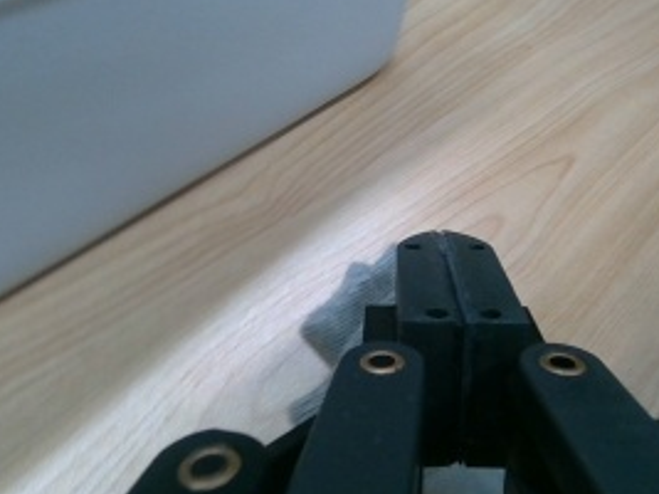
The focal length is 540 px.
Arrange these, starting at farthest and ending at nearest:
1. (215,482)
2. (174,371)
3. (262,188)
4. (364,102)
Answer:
1. (364,102)
2. (262,188)
3. (174,371)
4. (215,482)

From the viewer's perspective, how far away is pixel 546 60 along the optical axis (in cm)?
24.6

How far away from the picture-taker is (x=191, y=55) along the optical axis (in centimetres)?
14.2

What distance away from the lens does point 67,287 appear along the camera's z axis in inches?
6.14

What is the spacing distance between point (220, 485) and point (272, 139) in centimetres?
15.6

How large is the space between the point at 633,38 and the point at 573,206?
0.469 feet

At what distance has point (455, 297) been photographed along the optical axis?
0.283 ft

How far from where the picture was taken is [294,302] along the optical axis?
157 millimetres

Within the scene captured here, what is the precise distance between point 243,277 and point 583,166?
13.7 cm

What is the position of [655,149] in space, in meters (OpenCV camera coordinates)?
(0.137, -0.041, 0.211)

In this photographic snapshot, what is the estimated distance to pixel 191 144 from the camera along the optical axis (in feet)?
0.54

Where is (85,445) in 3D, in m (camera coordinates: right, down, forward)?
(-0.056, 0.046, 0.130)

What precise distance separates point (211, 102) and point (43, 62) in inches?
1.97

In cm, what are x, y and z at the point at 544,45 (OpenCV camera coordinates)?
(10.6, -9.9, 25.3)

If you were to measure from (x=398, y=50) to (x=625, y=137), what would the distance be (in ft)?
0.35

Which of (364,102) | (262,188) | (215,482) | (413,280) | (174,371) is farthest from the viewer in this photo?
(364,102)

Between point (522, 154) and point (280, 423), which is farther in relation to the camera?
point (522, 154)

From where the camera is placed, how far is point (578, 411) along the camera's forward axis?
5.9 centimetres

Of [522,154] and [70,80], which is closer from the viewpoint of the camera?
[70,80]

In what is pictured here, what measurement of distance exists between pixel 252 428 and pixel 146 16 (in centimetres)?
9.9

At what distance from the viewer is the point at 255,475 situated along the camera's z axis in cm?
5.7

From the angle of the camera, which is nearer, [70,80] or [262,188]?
[70,80]

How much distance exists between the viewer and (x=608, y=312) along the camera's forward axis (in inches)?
6.28
